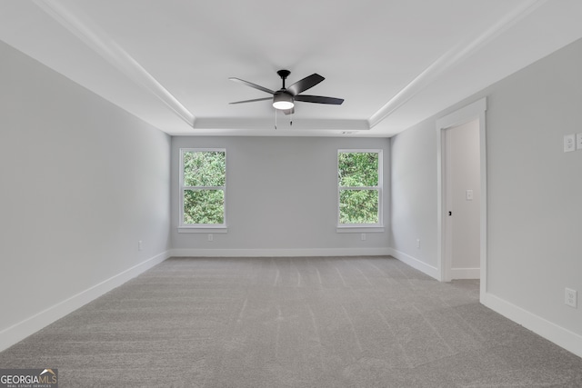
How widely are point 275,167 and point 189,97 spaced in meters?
2.21

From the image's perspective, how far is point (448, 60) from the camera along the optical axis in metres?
2.79

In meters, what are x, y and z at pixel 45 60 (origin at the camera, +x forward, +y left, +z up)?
(2.56, 2.01, 1.09)

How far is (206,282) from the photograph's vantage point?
13.2 ft

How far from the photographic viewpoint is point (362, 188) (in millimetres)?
5953

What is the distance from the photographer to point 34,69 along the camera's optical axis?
2.54 metres

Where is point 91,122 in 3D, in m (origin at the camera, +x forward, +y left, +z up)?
(3.32, 2.12, 0.76)

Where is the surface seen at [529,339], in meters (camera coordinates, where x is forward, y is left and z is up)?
(2.38, -1.82, -1.11)

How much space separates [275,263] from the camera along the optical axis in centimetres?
511

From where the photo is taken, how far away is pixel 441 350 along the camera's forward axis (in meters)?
2.19

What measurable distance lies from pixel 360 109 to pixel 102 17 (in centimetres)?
332

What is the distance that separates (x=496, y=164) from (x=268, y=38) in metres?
2.43

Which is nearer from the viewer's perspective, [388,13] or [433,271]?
[388,13]

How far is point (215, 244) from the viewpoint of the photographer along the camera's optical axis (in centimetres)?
575

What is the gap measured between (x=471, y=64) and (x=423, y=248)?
2.73 metres

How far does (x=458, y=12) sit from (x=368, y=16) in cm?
60

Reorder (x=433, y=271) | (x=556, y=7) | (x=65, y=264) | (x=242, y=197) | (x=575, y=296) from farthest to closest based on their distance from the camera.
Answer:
1. (x=242, y=197)
2. (x=433, y=271)
3. (x=65, y=264)
4. (x=575, y=296)
5. (x=556, y=7)

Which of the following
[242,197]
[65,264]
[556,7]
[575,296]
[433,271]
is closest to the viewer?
[556,7]

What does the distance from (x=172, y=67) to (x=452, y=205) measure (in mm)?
3766

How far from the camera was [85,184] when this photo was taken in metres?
3.21

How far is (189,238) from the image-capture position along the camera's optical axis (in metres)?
5.75

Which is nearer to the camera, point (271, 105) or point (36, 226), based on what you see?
point (36, 226)

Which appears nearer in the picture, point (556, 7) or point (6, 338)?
point (556, 7)
